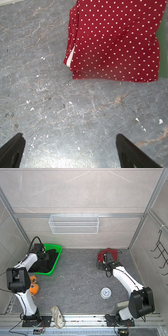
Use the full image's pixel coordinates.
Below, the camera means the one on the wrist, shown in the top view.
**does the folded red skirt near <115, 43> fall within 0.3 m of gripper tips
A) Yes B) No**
A)

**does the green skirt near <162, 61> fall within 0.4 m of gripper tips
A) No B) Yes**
B)

